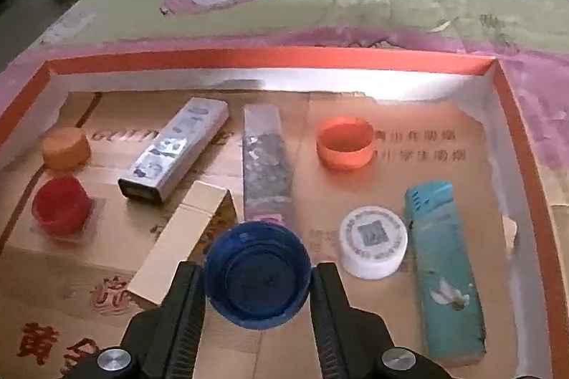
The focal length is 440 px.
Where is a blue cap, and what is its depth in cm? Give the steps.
Location: (256, 274)
Endpoints: (250, 329), (264, 221)
Apparent size = sqrt((264 - 250)^2 + (329 - 221)^2) = 109 px
Actual size ≈ 3.0 cm
Distance = focal length * actual size / apparent size = 440 * 3.0 / 109 = 12.1 cm
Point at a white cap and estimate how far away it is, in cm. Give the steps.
Location: (373, 241)
Endpoints: (373, 205), (373, 279)
Apparent size = 279 - 205 = 74 px
Actual size ≈ 3.1 cm
Distance = focal length * actual size / apparent size = 440 * 3.1 / 74 = 18.4 cm
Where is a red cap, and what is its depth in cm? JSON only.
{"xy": [61, 205], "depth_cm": 20.5}
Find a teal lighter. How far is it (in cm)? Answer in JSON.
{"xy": [445, 279], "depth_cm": 15.6}
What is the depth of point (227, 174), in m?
0.224
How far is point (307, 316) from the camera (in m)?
0.167
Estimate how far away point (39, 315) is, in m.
0.180
